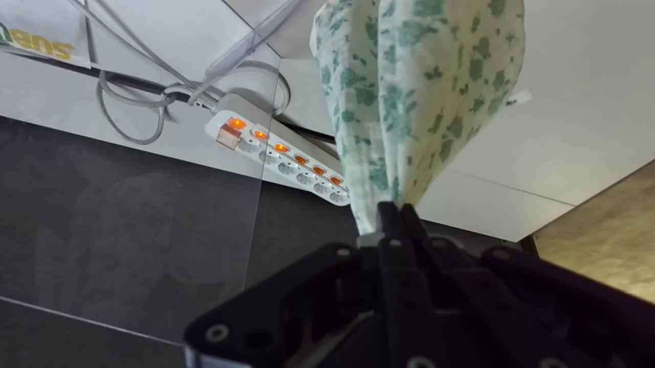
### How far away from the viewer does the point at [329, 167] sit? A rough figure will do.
around 669 millimeters

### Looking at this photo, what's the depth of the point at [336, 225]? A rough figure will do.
around 794 millimeters

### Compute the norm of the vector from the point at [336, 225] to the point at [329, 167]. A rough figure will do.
around 171 millimeters

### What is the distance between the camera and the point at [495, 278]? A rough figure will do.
around 101 millimeters

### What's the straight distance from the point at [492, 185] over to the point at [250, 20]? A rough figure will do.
around 536 millimeters

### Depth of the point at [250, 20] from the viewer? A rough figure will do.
around 494 millimeters

